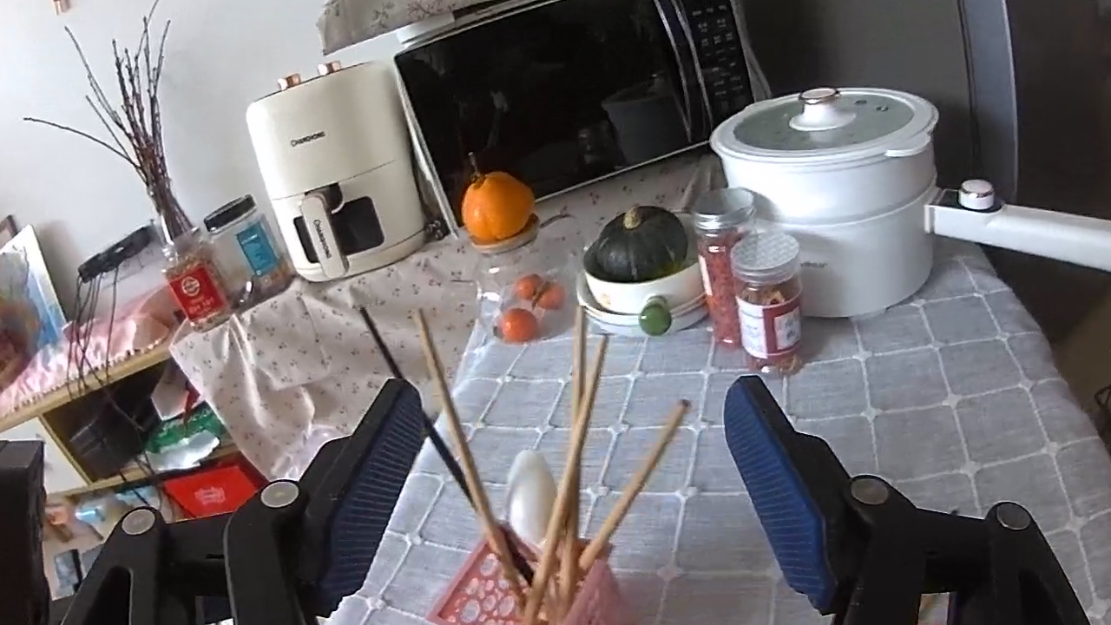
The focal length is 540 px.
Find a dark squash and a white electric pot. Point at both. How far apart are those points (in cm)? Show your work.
Dark squash: at (641, 245), depth: about 54.0 cm
White electric pot: at (839, 167), depth: about 39.1 cm
Offset in the image plane: about 15.9 cm
Depth offset = 54.0 - 39.1 = 14.9 cm
Distance = sqrt(offset in the image plane^2 + depth offset^2) = sqrt(15.9^2 + 14.9^2) = 21.8 cm
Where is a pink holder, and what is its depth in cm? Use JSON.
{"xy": [477, 609], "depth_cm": 23.9}
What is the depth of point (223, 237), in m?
0.678
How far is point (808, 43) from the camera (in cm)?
77.8
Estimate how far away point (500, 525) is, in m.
0.264
